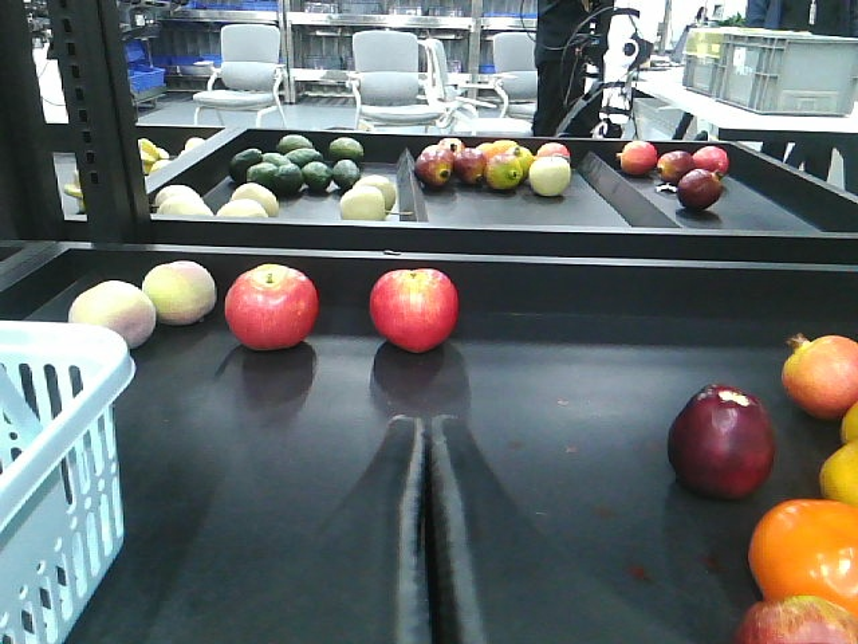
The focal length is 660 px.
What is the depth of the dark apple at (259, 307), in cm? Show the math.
True size ≈ 9.8 cm
Edges: (224, 307), (318, 307)
Size in pixels = 318 - 224 = 94 px
Depth = focal length · true size / size in pixels = 660 · 9.8 / 94 = 68.8 cm
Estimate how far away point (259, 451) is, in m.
0.570
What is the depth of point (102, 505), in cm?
41.6
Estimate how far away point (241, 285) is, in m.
0.708
